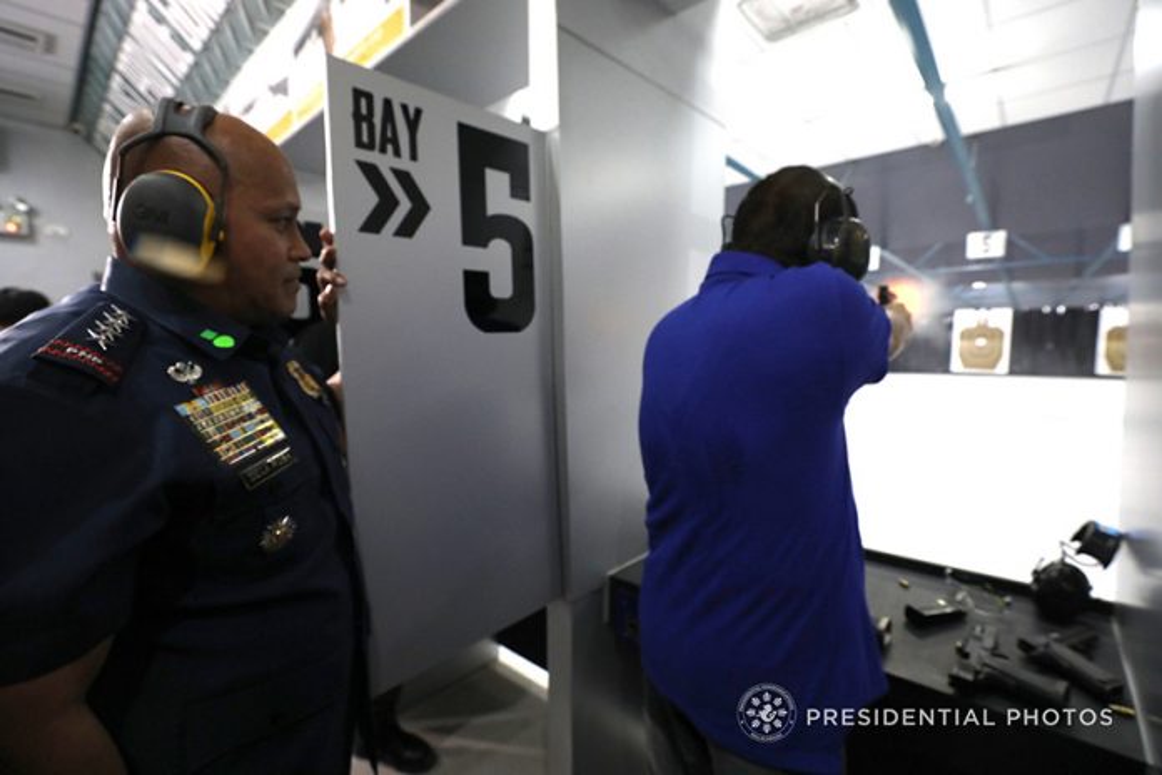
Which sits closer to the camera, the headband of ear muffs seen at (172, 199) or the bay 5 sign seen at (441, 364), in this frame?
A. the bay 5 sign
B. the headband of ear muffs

B

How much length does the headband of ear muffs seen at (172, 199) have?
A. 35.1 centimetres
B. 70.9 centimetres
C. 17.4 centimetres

C

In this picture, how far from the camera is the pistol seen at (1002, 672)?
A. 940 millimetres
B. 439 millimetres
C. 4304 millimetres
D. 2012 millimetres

A

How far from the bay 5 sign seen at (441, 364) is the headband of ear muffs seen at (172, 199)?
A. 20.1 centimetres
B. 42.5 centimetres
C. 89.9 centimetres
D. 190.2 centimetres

B

